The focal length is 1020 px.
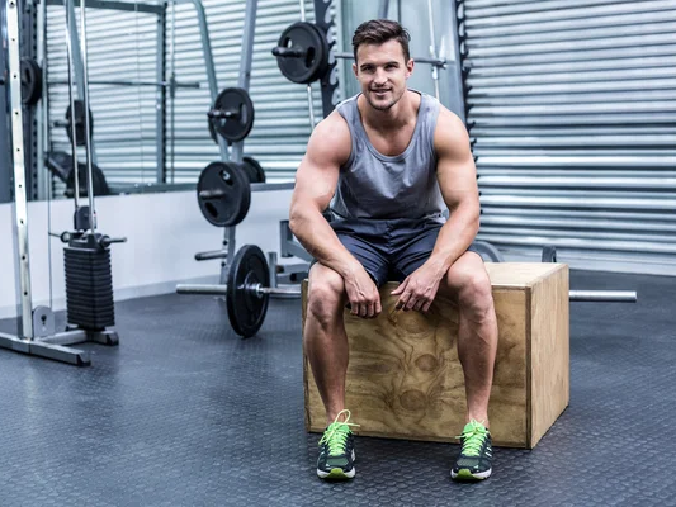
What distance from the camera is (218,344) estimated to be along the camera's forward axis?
13.0 ft

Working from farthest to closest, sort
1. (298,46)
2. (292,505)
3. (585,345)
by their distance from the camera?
(298,46)
(585,345)
(292,505)

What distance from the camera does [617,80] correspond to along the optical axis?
211 inches

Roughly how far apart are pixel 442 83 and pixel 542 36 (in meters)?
0.69

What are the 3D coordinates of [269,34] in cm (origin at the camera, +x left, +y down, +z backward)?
(41, -131, -612)

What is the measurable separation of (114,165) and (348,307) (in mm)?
2868

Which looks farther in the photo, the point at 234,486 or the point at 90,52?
the point at 90,52

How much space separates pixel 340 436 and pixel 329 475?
0.38ft

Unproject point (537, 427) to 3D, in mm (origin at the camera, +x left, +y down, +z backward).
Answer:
(-495, 433, -2532)

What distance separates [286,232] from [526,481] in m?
2.97

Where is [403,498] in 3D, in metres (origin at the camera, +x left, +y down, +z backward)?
(-0.14, 0.52, -2.18)

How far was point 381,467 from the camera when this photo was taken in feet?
7.90

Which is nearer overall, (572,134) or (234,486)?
(234,486)

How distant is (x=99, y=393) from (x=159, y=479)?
0.94 metres

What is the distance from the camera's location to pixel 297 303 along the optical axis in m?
4.86

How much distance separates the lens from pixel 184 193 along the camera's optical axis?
5.37 metres

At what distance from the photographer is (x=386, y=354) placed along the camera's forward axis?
259 cm

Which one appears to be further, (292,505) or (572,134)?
(572,134)

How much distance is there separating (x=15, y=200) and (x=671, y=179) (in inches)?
127

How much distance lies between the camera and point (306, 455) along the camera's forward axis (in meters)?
2.51

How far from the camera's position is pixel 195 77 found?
5.47 metres

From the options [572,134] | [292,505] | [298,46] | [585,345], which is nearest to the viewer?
[292,505]

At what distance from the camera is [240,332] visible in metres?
3.98
